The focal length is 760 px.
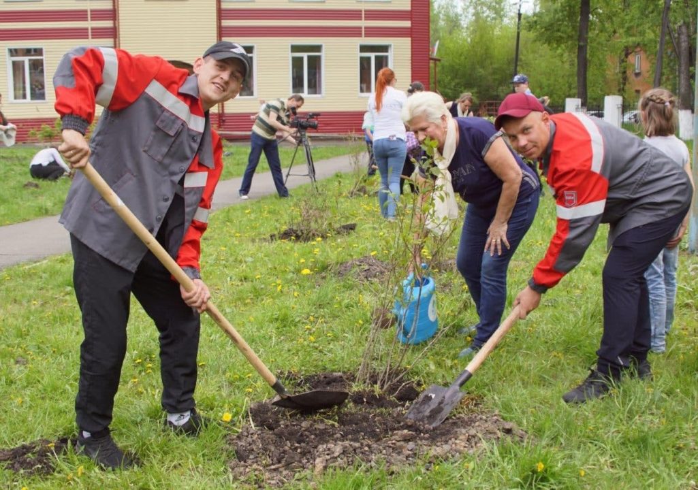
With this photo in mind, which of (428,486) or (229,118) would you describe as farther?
(229,118)

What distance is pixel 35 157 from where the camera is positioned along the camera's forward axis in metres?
14.4

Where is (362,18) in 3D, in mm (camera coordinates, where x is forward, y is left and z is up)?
(27859, -503, 8355)

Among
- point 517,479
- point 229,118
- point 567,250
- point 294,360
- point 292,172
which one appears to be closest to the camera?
point 517,479

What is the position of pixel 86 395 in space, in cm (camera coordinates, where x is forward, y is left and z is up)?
(330, 115, -66)

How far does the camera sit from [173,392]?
11.8 ft

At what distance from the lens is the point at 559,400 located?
388cm

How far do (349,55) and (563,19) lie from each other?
9.64m

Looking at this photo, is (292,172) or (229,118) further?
(229,118)

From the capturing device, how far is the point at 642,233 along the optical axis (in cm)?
384

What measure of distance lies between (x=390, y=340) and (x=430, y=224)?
905 mm

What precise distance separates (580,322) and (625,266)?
4.04ft

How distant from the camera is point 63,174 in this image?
14414mm

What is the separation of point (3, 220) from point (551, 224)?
23.7 feet

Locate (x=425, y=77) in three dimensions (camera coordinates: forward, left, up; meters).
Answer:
(27.89, -2.82, 6.20)

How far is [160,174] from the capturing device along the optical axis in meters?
3.28

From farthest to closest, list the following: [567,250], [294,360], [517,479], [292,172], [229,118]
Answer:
1. [229,118]
2. [292,172]
3. [294,360]
4. [567,250]
5. [517,479]

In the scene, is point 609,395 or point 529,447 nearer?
point 529,447

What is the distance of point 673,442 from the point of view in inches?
133

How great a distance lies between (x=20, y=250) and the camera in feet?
27.4

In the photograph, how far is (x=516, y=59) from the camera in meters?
35.8

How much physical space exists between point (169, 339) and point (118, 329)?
0.33 metres

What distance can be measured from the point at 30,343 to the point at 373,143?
5263 millimetres
